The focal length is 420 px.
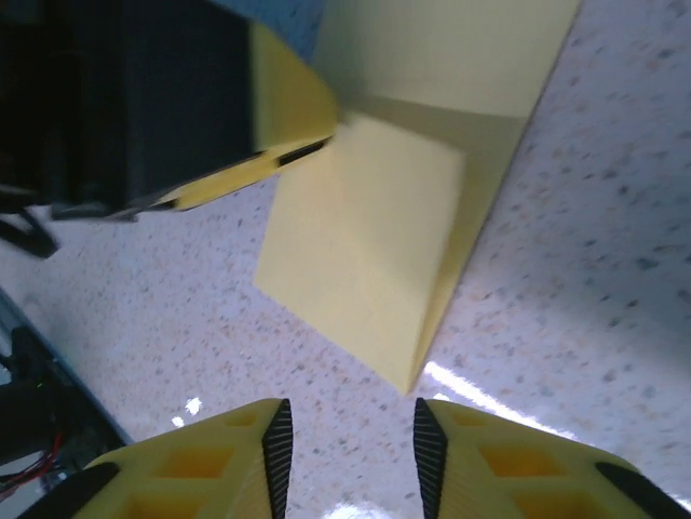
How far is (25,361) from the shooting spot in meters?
0.40

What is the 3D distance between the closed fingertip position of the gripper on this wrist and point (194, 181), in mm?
74

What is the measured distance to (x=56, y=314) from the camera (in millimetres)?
369

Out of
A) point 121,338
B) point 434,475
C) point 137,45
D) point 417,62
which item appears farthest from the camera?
point 121,338

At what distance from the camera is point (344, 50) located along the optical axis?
167 mm

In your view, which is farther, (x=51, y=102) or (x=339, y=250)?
(x=339, y=250)

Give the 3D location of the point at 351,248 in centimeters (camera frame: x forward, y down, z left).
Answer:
(17.3, -0.6, -0.2)

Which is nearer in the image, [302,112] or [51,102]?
[51,102]

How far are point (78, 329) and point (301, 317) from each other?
0.825 ft

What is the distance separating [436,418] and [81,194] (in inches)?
4.06

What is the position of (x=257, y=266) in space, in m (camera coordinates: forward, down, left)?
(0.208, 0.001, 0.044)

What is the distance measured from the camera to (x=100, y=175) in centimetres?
11.0

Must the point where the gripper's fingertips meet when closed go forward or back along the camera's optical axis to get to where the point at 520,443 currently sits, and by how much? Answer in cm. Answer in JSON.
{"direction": "back", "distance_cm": 2.3}

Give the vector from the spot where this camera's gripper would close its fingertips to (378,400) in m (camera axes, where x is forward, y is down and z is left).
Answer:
(0.079, 0.021, -0.011)

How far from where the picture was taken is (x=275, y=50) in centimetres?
11.9

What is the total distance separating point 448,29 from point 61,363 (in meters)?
0.41

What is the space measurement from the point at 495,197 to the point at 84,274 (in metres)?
0.32

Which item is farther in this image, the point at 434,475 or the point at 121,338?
the point at 121,338

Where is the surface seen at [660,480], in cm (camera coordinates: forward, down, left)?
(11.8, 6.1, -8.8)

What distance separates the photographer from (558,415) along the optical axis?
132 mm

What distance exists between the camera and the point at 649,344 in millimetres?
116

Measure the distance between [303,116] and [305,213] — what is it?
61mm

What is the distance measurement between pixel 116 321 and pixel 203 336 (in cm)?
10.5

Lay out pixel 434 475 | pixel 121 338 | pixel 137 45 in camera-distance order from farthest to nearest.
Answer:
pixel 121 338
pixel 137 45
pixel 434 475

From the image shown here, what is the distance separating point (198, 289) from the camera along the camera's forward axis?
23.9 cm

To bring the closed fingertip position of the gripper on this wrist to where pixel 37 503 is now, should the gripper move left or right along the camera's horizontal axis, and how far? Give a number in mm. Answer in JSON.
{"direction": "left", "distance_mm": 42}

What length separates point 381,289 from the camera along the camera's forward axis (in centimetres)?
16.7
